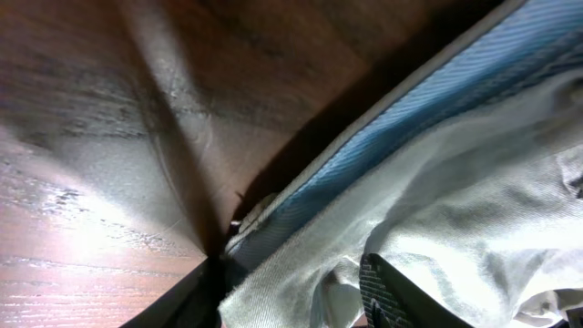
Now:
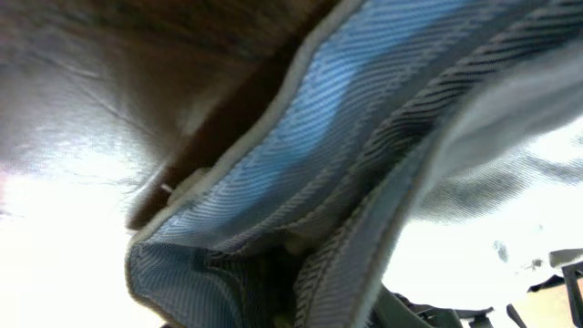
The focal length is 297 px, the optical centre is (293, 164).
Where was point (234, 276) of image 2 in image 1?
on the gripper
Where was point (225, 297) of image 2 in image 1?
on the gripper
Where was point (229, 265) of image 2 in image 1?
on the gripper
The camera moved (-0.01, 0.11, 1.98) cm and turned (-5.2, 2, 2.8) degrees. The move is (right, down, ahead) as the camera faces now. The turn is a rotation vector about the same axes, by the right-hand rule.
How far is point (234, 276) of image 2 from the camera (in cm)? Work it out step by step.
In image 1: it moves with the camera, so can't triangulate
Estimated depth ≈ 8.2 cm
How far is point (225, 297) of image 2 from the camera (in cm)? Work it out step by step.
In image 1: it moves with the camera, so can't triangulate
Estimated depth ≈ 6.7 cm
